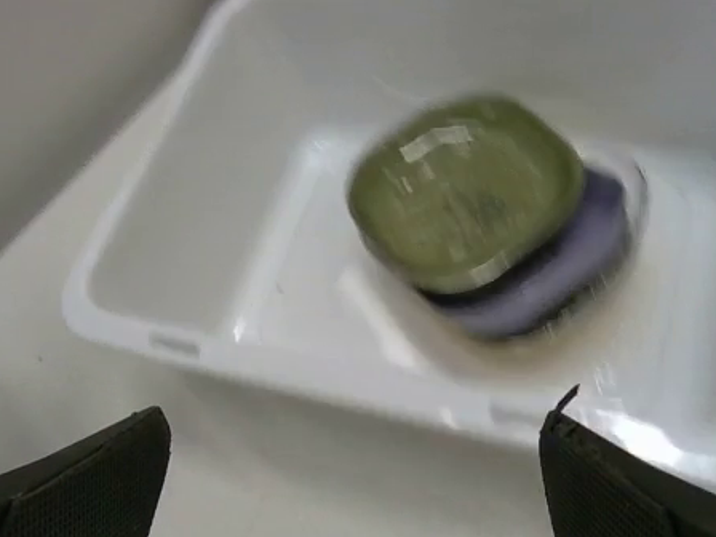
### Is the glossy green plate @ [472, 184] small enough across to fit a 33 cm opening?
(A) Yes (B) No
(A) Yes

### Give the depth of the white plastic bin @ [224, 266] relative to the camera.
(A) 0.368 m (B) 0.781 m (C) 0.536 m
(C) 0.536 m

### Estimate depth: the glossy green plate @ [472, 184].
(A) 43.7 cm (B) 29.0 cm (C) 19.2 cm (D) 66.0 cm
(A) 43.7 cm

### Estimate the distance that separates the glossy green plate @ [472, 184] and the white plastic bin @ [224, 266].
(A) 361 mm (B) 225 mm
(B) 225 mm

